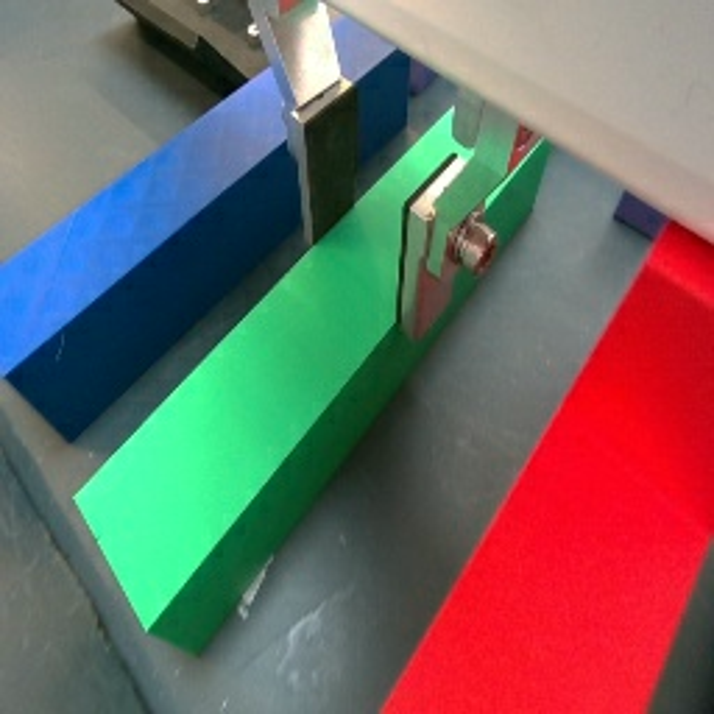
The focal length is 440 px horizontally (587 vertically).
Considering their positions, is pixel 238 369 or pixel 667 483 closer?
pixel 667 483

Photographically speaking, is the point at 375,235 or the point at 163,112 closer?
the point at 375,235

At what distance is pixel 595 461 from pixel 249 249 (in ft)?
0.492

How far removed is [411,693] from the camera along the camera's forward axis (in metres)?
0.070

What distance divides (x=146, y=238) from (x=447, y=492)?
0.421 ft

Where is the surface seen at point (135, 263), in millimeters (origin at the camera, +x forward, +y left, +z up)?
(153, 75, 25)

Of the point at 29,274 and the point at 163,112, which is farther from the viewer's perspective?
the point at 163,112

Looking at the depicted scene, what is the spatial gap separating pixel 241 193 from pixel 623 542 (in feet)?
0.500

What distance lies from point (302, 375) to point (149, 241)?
7.0cm

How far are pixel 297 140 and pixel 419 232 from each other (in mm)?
55

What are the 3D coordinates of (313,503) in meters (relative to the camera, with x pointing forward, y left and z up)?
(0.153, 0.012, -0.039)

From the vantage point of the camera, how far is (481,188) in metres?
0.116

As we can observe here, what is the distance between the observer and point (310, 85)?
0.462 ft

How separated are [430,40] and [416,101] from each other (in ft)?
0.618

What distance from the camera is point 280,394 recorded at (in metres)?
0.138

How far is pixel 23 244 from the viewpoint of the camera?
0.700ft

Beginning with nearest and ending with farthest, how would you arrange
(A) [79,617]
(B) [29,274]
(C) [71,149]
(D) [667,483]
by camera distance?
(D) [667,483]
(A) [79,617]
(B) [29,274]
(C) [71,149]

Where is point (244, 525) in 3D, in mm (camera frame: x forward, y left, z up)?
(128, 31, -37)

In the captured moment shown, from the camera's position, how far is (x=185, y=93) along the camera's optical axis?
26.2cm

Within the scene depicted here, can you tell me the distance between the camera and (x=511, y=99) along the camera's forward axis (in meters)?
0.070

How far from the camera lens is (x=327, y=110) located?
14.4cm

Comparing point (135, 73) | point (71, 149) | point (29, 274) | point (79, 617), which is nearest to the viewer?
point (79, 617)

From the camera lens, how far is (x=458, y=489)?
15.3 centimetres
